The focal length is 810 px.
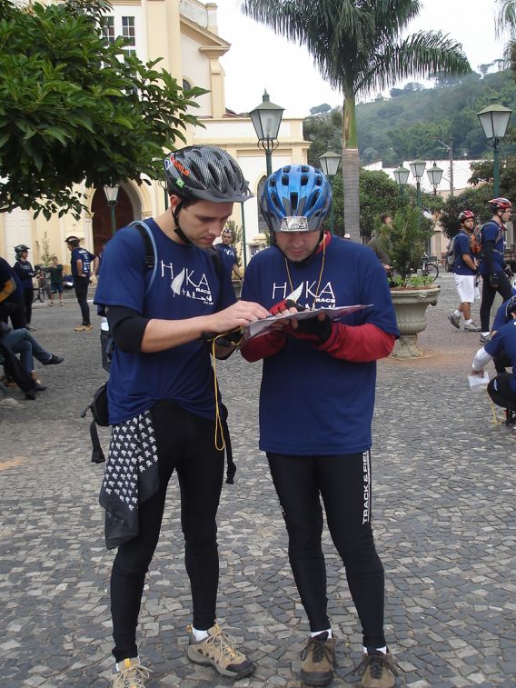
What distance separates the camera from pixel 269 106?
1473cm

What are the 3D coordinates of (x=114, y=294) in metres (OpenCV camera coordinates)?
(-0.47, -0.16, 2.64)

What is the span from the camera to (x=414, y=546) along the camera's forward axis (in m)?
4.36

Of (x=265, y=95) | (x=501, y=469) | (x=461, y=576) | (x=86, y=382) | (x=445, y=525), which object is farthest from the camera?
(x=265, y=95)

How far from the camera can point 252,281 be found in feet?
9.93

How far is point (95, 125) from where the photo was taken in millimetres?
7355

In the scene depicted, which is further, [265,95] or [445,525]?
[265,95]

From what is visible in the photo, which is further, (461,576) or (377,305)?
(461,576)

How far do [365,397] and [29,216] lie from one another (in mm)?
32510

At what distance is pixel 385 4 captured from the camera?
893 inches

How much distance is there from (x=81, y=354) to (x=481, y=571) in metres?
9.92

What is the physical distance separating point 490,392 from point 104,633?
4431 mm

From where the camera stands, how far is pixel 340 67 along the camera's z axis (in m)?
22.8

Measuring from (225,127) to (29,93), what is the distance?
31.9 meters

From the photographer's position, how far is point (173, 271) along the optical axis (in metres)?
2.80

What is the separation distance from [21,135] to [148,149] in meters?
1.37

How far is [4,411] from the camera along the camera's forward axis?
8769 mm

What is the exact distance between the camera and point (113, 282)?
2.66 metres

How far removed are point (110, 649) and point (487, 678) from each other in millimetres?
1527

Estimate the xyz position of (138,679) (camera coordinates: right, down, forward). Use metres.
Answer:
(-0.43, 1.22, 2.91)

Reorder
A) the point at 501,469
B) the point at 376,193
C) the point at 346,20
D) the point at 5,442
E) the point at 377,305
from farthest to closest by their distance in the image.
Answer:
the point at 376,193 → the point at 346,20 → the point at 5,442 → the point at 501,469 → the point at 377,305

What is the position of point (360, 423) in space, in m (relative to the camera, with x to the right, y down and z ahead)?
(0.37, 0.29, 2.90)
